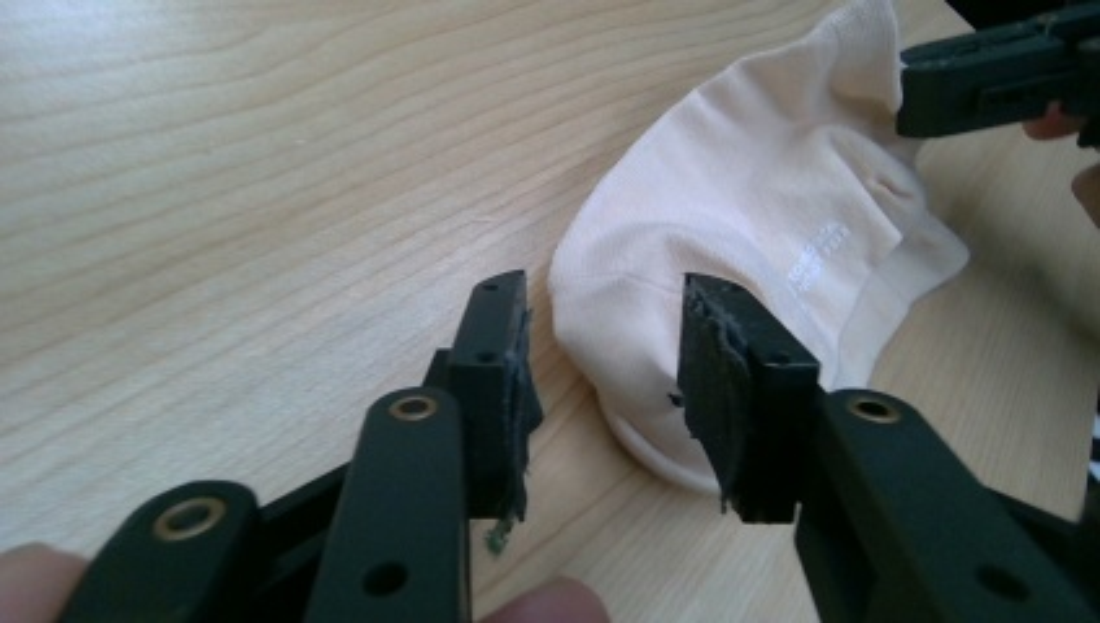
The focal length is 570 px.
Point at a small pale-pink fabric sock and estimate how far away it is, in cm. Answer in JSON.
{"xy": [761, 195], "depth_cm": 17.2}
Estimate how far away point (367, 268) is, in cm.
12.1
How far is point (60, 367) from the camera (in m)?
0.090
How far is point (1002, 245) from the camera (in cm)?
25.8
